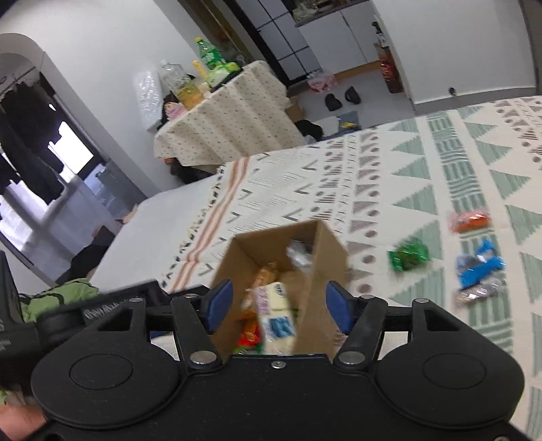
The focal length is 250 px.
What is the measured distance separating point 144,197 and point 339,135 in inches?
60.38

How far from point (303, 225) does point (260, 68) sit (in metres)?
0.84

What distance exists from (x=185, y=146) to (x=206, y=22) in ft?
9.18

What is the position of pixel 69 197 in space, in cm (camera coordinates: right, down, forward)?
(-220.2, -27.0, 198.1)

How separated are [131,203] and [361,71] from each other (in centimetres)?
268.5

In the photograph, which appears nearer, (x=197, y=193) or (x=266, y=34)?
(x=197, y=193)

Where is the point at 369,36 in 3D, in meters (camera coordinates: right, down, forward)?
(0.884, -1.808, 1.847)

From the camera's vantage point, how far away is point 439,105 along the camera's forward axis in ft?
3.74

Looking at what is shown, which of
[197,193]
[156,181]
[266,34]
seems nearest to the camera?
[197,193]

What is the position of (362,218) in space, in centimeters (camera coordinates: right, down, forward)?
(13.7, -0.6, 39.5)

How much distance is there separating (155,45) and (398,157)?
1.80 meters

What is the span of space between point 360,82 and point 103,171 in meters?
2.50

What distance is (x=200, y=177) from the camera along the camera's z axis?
1.48m

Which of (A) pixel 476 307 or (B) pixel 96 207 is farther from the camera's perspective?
(B) pixel 96 207

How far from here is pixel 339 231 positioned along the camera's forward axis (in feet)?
1.34

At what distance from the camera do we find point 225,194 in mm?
752

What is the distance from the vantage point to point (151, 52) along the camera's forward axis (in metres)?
1.35

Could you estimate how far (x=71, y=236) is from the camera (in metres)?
1.98

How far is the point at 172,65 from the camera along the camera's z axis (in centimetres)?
71.5

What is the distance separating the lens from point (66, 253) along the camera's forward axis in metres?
1.92

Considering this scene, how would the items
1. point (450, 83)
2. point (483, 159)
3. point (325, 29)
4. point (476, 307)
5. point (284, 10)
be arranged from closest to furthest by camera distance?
point (476, 307) < point (483, 159) < point (450, 83) < point (325, 29) < point (284, 10)

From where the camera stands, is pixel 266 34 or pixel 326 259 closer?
pixel 326 259

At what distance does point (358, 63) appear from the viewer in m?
2.13
